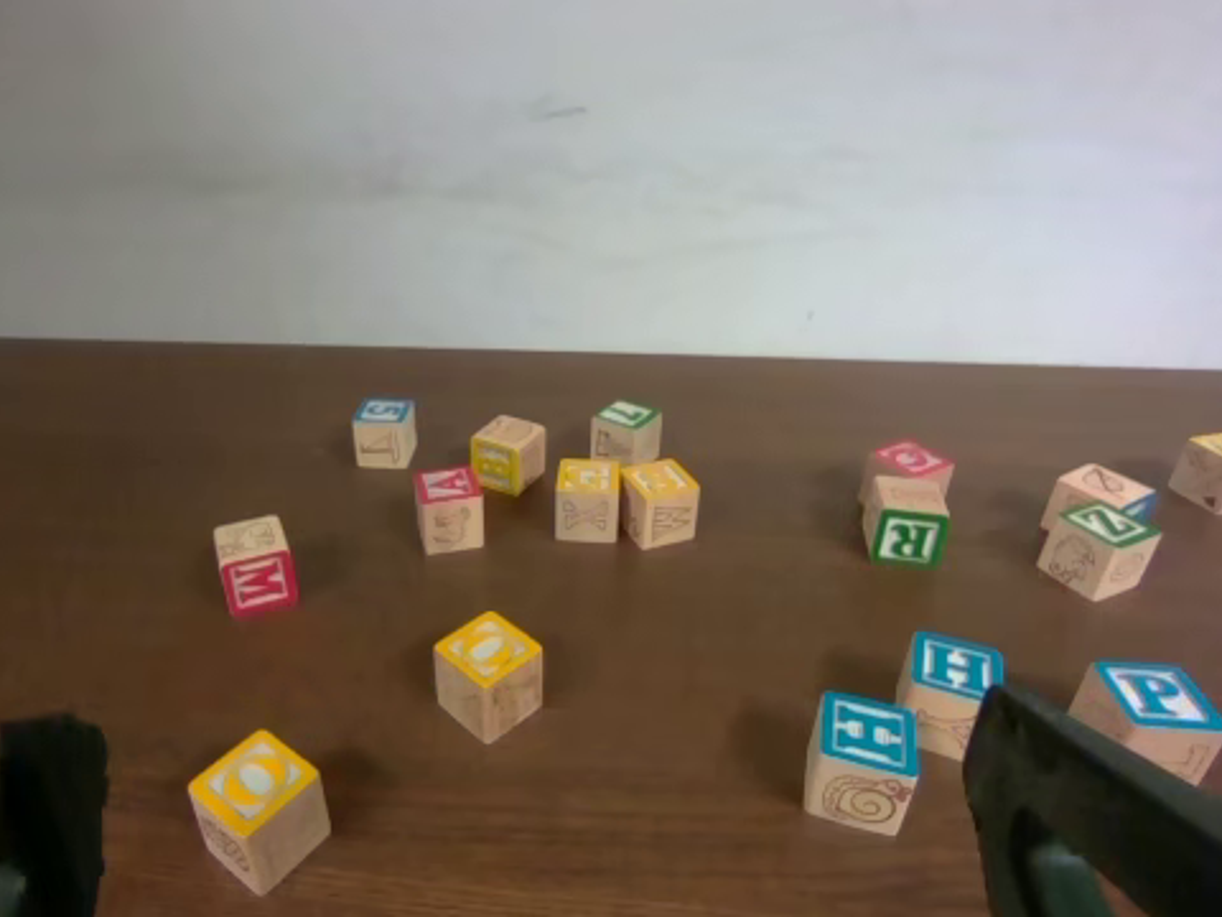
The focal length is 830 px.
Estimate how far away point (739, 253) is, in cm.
57.9
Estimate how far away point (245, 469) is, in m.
0.486
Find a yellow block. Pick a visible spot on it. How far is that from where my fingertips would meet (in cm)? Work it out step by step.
Where the fingertips would meet: at (501, 752), depth ≈ 9.5 cm
Yellow block: at (258, 808), depth ≈ 25.2 cm
Forward = object depth − fingertip depth = 25.2 − 9.5 = 15.7 cm
Right of the fingertips ≈ -7.6 cm
Down from the fingertips ≈ 7.3 cm
Total distance = √(forward² + right² + down²) = √(15.7² + (-7.6)² + 7.3²) = 18.9 cm
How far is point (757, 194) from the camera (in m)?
0.557
